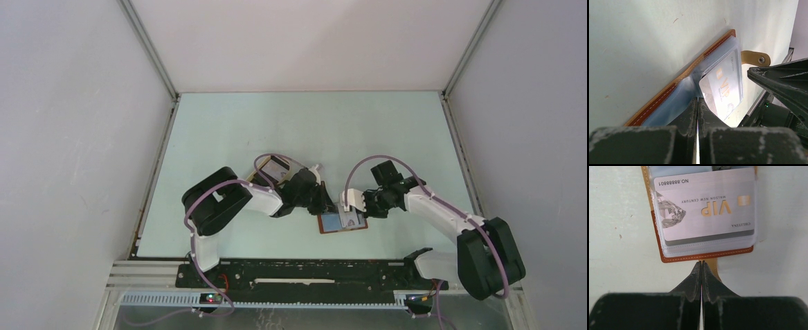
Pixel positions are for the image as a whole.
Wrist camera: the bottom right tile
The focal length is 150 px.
remaining gripper advance to the silver VIP credit card at [704, 207] = 29 millimetres.
